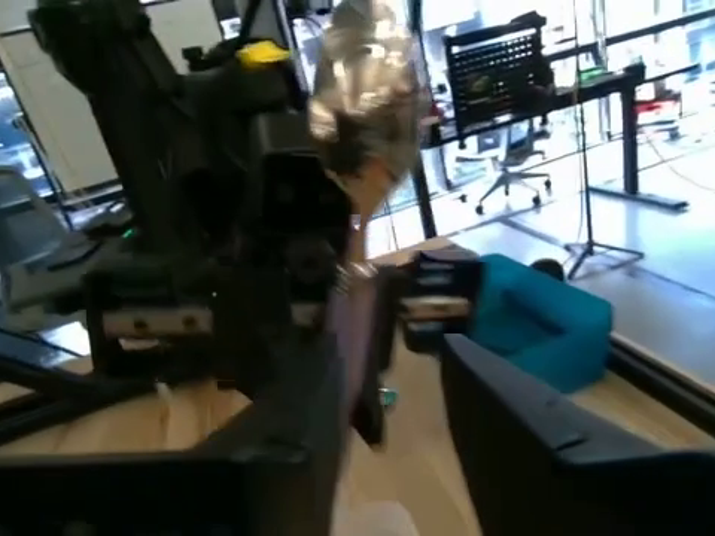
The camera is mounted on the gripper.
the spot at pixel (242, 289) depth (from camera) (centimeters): 20
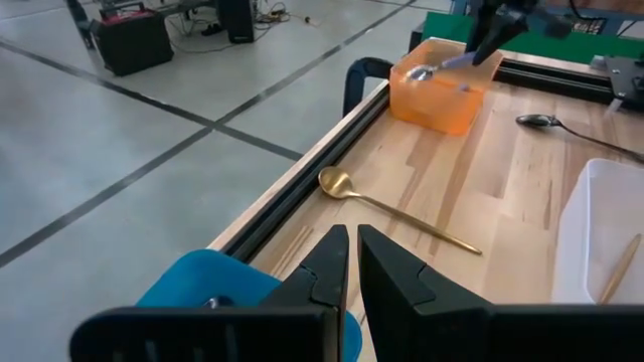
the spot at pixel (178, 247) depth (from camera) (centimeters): 137
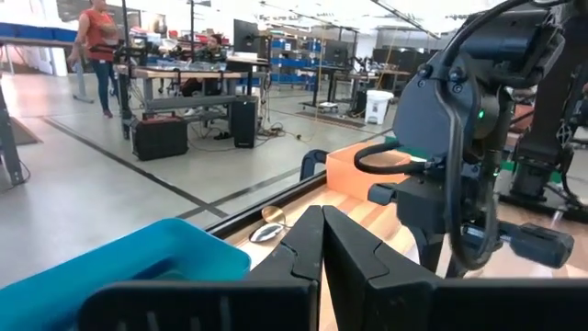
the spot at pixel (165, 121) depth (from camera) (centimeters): 309
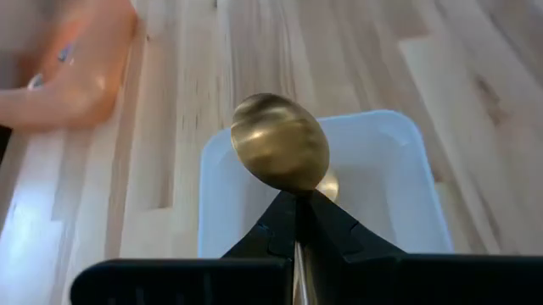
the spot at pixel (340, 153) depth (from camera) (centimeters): 22
